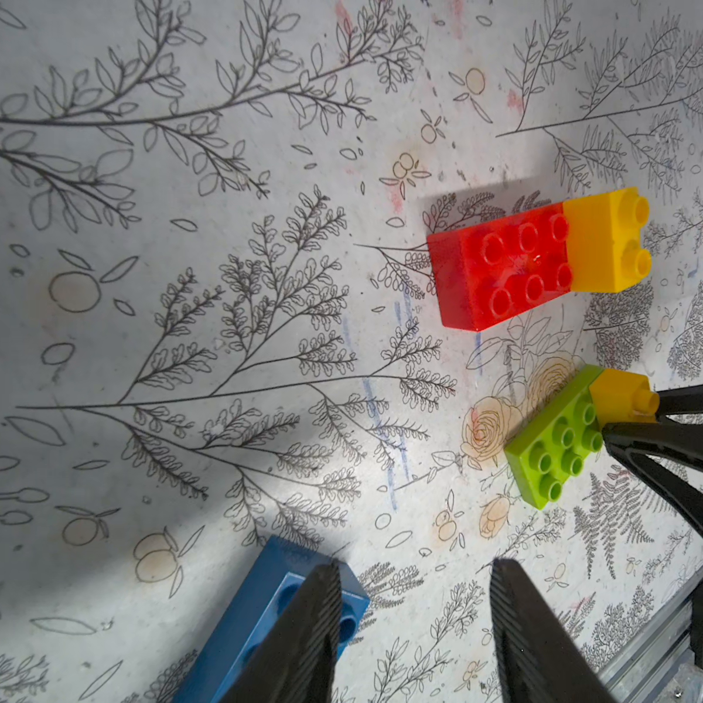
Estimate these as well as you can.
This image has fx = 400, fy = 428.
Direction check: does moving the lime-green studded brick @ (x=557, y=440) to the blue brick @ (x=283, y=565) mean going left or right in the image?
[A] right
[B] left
[B] left
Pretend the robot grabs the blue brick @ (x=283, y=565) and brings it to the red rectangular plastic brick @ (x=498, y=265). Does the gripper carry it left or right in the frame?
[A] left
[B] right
[B] right
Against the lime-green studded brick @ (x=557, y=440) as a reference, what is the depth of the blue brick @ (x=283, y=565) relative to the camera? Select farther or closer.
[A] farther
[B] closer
[B] closer
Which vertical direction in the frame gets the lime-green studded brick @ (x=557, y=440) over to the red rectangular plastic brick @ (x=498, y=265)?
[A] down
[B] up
[B] up
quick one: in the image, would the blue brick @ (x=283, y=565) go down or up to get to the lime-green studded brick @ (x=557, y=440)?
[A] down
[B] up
[B] up
